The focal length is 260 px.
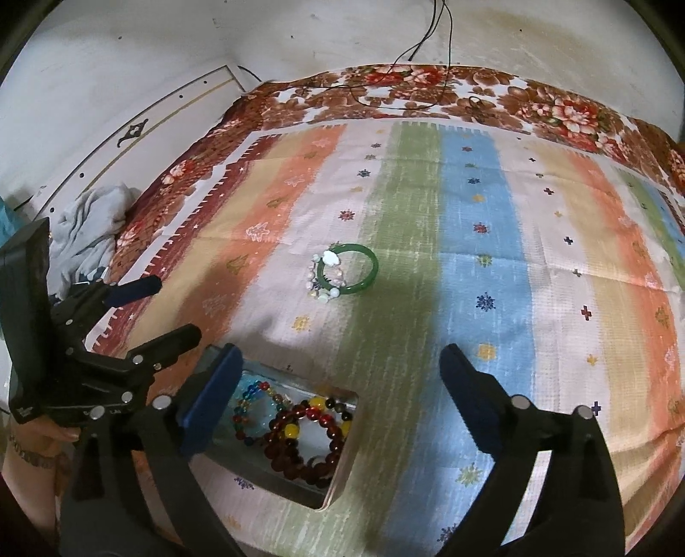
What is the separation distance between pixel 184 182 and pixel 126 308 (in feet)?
1.291

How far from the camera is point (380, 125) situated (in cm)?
54.8

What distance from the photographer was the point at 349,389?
0.231 metres

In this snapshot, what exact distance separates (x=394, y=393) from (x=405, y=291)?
0.373 feet

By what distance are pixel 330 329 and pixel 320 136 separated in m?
0.492

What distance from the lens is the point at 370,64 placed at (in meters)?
0.765

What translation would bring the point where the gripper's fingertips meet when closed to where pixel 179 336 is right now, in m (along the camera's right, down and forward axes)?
(-0.102, 0.000, 0.008)

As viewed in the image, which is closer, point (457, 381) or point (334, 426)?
point (457, 381)

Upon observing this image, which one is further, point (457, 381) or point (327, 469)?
point (327, 469)

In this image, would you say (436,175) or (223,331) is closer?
(223,331)

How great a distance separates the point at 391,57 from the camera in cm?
71.7

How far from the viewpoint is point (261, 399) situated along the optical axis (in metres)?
0.230

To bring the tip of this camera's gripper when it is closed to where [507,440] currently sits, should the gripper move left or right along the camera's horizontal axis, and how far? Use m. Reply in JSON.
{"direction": "right", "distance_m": 0.048}

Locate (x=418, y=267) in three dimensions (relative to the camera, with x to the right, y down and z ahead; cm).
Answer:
(8.8, -1.2, 30.1)

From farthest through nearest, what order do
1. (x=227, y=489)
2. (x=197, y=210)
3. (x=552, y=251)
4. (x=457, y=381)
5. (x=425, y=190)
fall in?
1. (x=197, y=210)
2. (x=425, y=190)
3. (x=552, y=251)
4. (x=227, y=489)
5. (x=457, y=381)

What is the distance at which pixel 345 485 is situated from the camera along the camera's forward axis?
0.173 m

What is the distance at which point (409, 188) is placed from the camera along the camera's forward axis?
0.391 meters

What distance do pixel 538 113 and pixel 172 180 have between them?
1100 millimetres

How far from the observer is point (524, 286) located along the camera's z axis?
0.828 ft

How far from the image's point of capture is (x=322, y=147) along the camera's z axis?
0.531 meters

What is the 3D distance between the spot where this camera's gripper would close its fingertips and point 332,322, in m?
0.147

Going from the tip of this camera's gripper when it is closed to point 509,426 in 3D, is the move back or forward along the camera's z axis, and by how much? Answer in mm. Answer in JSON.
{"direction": "back", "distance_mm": 70}

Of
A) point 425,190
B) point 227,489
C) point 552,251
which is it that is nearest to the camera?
point 227,489

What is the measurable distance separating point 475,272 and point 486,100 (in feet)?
2.163

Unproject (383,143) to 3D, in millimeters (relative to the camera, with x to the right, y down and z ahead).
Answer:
(84, -276, 492)

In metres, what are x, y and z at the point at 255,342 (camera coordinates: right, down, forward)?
(-0.097, 0.072, 0.275)

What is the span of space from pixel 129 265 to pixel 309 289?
41.2cm
